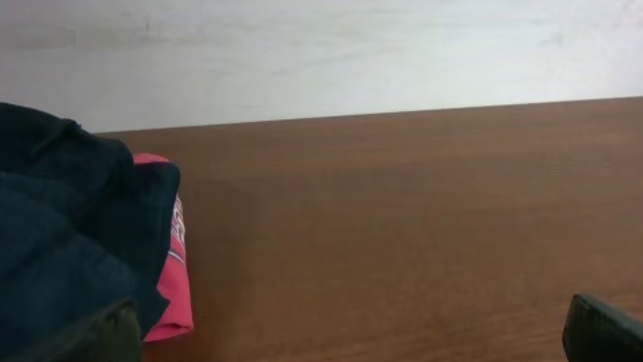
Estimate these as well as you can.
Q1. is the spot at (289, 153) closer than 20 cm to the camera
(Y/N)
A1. N.

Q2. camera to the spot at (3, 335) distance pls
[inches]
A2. 8.4 in or so.

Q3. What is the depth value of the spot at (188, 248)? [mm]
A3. It's roughly 398 mm from the lens.

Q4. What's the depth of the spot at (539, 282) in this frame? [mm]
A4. The spot at (539, 282) sits about 340 mm away.

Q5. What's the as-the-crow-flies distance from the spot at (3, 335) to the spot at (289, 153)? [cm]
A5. That's roughly 36.5 cm.

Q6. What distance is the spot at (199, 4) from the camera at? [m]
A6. Looks like 0.547 m.

